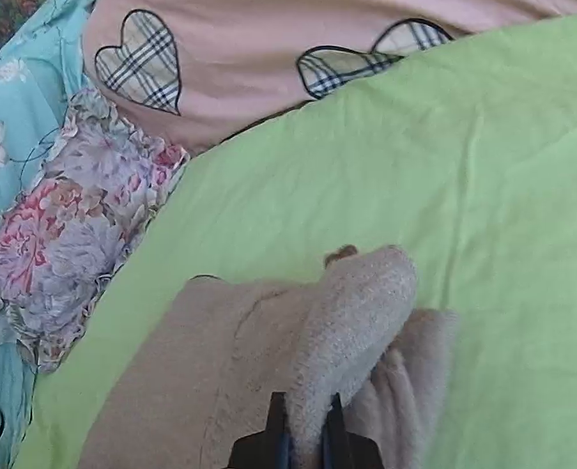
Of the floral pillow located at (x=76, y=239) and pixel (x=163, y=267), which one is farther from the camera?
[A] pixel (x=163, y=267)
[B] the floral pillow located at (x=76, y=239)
B

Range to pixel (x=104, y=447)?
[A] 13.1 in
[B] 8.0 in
B

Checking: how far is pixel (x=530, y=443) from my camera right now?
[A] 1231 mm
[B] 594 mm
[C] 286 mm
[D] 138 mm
D

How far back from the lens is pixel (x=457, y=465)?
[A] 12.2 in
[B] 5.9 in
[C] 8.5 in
B

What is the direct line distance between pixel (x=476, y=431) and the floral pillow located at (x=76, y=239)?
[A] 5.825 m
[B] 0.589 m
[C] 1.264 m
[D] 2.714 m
B

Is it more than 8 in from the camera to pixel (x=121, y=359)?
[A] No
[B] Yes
B

